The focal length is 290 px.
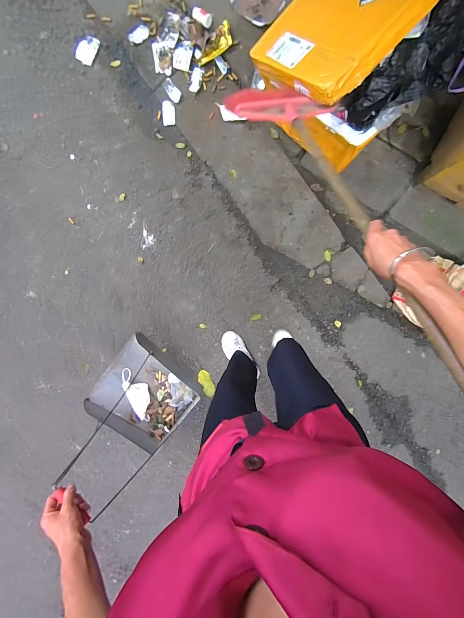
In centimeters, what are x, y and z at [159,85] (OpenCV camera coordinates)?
(-30.4, -93.5, 121.0)

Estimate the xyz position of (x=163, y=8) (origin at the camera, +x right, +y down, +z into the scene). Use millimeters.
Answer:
(-278, -1224, 1180)

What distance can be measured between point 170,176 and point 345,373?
112.2 cm

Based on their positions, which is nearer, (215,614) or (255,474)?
(215,614)

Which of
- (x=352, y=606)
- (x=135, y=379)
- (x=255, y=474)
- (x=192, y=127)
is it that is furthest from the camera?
(x=192, y=127)

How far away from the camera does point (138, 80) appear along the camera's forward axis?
1221mm

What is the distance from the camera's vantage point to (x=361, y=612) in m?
0.152

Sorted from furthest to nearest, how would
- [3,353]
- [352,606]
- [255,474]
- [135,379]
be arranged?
[3,353] → [135,379] → [255,474] → [352,606]

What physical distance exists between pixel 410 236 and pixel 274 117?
771 millimetres

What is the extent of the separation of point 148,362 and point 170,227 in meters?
0.571

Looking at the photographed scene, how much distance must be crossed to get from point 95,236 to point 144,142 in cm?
45.3

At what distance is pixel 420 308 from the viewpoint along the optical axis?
398 millimetres

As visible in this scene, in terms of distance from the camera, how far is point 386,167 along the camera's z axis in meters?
1.050

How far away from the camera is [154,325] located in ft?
4.190

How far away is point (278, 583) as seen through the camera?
0.566 feet

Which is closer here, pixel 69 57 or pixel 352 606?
pixel 352 606

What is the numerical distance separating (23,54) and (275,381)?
1.680 metres

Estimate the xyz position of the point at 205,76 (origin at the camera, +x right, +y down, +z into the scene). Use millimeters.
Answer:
(-109, -948, 1182)

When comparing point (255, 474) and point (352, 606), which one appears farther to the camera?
point (255, 474)

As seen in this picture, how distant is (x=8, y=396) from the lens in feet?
4.608

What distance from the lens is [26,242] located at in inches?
51.19

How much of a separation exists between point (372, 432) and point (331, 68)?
1309 mm

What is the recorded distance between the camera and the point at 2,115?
126.1 cm
